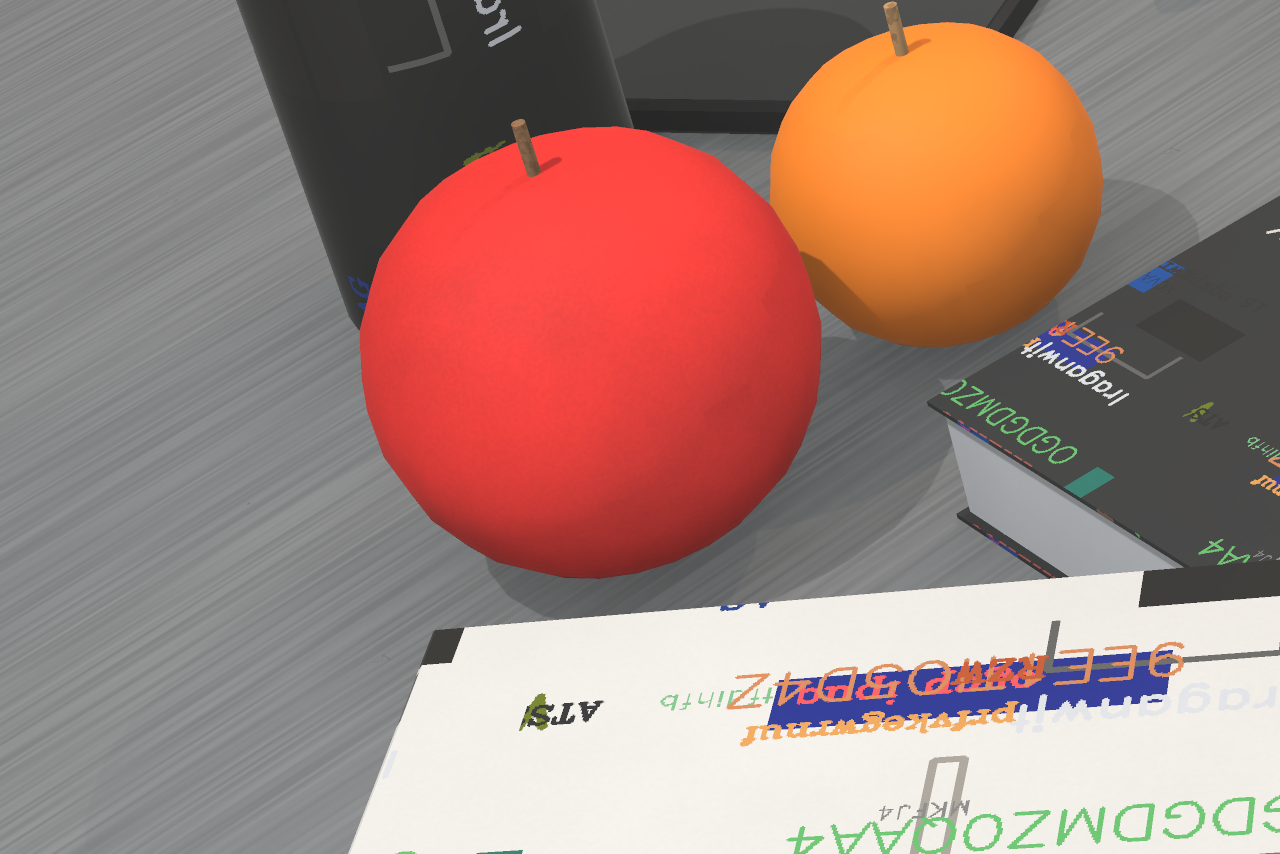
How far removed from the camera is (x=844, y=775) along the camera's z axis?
20.26 inches

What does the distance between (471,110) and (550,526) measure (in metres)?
0.107

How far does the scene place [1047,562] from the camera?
0.663m

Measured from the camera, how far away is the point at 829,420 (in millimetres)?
718

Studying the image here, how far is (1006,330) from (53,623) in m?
0.188

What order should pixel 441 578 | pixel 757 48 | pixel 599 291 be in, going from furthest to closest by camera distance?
pixel 757 48, pixel 441 578, pixel 599 291

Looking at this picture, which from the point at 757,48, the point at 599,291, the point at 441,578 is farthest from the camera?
the point at 757,48

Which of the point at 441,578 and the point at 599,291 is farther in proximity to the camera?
the point at 441,578

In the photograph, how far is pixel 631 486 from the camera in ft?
2.145

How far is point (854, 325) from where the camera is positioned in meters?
0.718

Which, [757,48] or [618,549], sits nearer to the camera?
[618,549]

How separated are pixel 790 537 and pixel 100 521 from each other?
0.148 metres

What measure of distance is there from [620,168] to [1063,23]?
18.7 cm

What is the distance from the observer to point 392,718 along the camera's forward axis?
67.6 centimetres

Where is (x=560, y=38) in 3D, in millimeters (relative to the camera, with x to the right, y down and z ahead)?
(-15, -74, 738)

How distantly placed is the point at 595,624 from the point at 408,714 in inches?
1.19

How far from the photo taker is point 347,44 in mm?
724

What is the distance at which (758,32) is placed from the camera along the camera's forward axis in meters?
0.835

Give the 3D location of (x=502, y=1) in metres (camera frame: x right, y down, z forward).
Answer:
(-0.026, -0.080, 0.725)

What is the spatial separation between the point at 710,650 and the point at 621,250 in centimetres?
12.2

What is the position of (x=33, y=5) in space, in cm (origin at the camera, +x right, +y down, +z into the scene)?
(-15.2, -10.6, 96.4)

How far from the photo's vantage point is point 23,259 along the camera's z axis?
0.854 m
